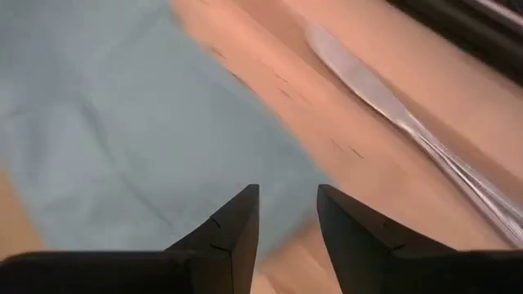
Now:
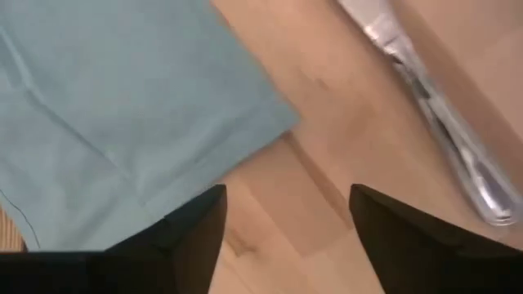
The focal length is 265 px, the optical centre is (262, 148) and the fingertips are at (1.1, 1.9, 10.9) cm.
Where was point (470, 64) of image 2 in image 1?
[463, 128]
